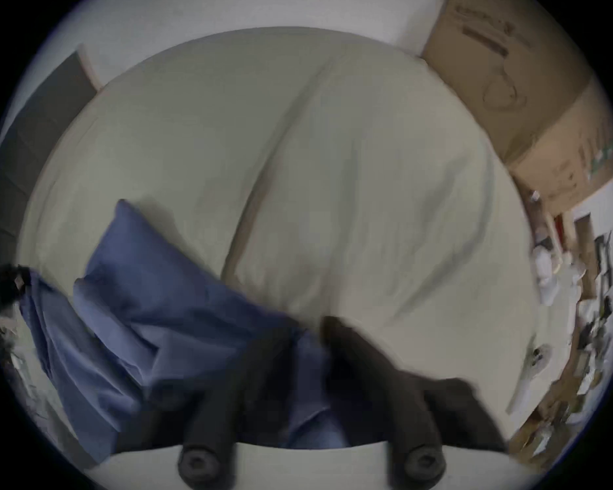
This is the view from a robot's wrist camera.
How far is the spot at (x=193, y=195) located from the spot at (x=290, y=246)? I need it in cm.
8.3 cm.
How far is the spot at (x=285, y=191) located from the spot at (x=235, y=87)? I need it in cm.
17.2 cm.
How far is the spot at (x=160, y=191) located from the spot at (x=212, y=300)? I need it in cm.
10.1 cm.
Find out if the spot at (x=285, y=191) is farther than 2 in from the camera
Yes.
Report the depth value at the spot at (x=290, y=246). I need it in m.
0.115 m.
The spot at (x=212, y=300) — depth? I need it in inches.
3.9 in.
